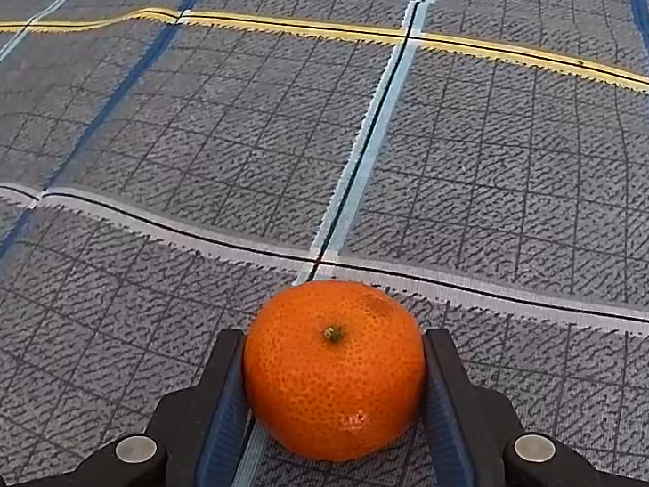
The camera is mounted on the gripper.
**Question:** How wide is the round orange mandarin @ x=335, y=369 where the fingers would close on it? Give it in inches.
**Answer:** Approx. 1.5 inches

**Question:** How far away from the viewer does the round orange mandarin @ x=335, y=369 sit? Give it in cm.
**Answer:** Approx. 10.0 centimeters

